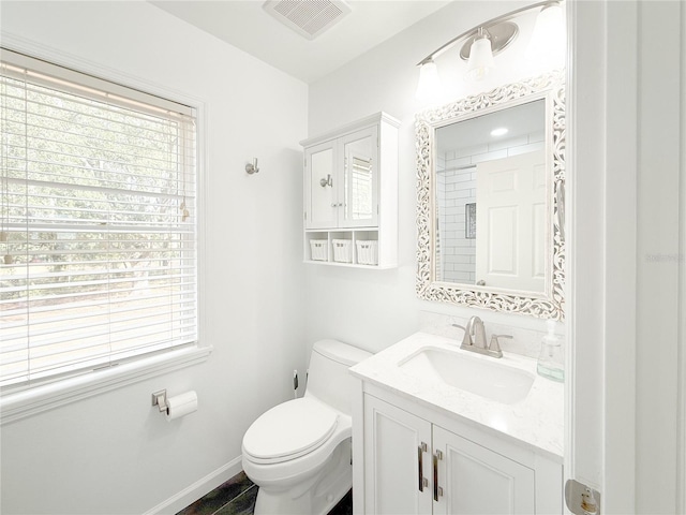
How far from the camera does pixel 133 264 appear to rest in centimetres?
137

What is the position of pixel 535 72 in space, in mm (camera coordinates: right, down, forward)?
(763, -733, 1156)

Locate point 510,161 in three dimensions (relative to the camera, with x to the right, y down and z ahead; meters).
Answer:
(0.70, -0.40, 1.21)

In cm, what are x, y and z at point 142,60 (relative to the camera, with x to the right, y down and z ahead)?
(-94, -92, 136)

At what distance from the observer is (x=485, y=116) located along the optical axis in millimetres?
1285

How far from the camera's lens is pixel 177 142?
1499 mm

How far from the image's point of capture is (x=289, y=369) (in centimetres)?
204

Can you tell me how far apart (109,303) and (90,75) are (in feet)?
3.19

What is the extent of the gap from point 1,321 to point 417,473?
1577mm

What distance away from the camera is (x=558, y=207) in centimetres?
109

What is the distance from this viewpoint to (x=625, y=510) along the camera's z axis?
36cm

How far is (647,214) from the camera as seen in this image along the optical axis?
0.34 metres

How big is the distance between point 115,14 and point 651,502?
2.14m

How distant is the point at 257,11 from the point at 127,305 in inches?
60.6

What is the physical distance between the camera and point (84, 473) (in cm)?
123

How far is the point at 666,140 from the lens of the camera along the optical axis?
332mm

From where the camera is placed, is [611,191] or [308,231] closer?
[611,191]

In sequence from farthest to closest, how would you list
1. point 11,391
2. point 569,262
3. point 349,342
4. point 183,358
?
1. point 349,342
2. point 183,358
3. point 11,391
4. point 569,262

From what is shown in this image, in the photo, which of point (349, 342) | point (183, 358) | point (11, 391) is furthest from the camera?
point (349, 342)

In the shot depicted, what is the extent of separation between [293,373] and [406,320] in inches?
38.2

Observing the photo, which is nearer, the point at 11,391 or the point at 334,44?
the point at 11,391

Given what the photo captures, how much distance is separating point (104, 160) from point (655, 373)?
5.85 feet

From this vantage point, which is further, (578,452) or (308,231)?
(308,231)
